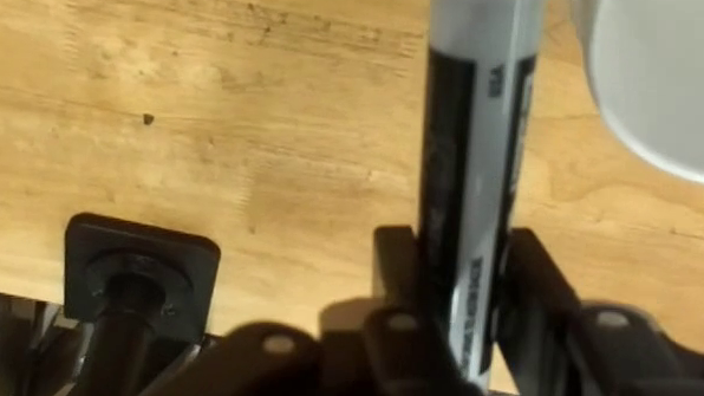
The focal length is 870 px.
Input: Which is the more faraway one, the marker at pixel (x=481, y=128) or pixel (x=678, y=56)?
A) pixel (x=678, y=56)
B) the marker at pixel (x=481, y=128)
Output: A
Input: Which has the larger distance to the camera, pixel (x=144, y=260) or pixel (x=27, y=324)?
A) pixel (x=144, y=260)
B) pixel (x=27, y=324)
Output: B
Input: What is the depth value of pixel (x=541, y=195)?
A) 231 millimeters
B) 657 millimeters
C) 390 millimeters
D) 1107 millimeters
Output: C
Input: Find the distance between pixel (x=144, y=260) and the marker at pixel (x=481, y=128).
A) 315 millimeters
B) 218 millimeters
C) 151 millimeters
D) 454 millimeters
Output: A
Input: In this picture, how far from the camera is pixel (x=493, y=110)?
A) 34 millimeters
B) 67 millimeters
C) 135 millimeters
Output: C
